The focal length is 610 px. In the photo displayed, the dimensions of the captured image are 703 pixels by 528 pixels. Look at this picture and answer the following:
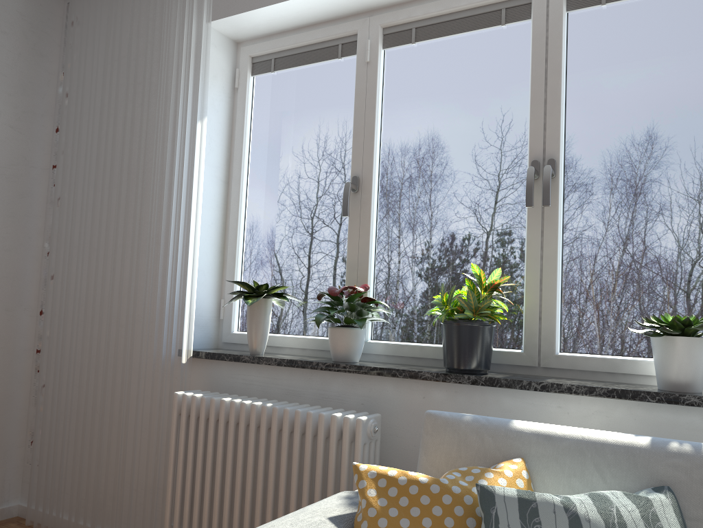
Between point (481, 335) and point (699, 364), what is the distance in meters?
0.64

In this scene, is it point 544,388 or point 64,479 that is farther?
point 64,479

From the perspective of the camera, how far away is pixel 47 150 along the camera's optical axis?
3.33m

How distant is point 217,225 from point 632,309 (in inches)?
72.5

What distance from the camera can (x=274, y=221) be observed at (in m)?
2.86

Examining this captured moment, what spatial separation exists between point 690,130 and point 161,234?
213cm

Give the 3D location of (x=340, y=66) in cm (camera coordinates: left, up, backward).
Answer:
(5, 94, -275)

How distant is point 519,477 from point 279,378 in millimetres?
1172

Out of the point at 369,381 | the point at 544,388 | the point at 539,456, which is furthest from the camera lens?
the point at 369,381

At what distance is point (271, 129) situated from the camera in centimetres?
291

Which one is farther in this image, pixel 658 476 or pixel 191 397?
pixel 191 397

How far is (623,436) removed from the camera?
1.53m

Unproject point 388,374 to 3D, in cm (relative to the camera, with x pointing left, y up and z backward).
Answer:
(-13, -35, -217)

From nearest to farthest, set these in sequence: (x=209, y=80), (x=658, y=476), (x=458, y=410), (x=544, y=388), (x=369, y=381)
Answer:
(x=658, y=476), (x=544, y=388), (x=458, y=410), (x=369, y=381), (x=209, y=80)

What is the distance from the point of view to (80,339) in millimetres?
2968

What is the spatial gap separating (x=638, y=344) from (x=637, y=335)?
0.10 ft

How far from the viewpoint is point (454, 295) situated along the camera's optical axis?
215cm

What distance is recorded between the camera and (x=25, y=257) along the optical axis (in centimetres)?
322

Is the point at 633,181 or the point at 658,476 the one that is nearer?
the point at 658,476

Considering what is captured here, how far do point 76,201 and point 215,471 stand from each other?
1.62 m

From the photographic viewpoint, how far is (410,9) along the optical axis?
8.36 ft

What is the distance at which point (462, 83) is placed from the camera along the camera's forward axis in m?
2.44

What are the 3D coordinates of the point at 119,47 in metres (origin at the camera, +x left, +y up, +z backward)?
(1.14, 1.11, -2.99)
